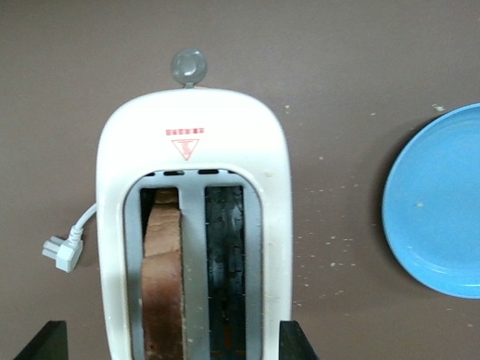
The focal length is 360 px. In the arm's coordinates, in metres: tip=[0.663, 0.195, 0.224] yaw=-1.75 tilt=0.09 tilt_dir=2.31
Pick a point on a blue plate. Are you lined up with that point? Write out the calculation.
Blue plate: pixel (437, 187)
Going straight down, the gripper lands at: (174, 327)
Error right in the image ~ 0.249 m
Error up in the image ~ 0.028 m
Image right, in the arm's axes = (cos(yaw), sin(yaw)) = (cos(-1.75), sin(-1.75)) = (-0.178, -0.984)
Image up, in the arm's axes = (-sin(yaw), cos(yaw)) = (0.984, -0.178)
Move = error right * image right + error up * image up = 0.249 * (-0.178, -0.984) + 0.028 * (0.984, -0.178) = (-0.017, -0.250) m
New position = tip + move = (0.663, 0.195) + (-0.017, -0.250) = (0.646, -0.055) m
Distance to move = sqrt((-0.017)**2 + (-0.250)**2) = 0.251 m
Lined up (within 0.02 m)? 0.251 >= 0.02, so no
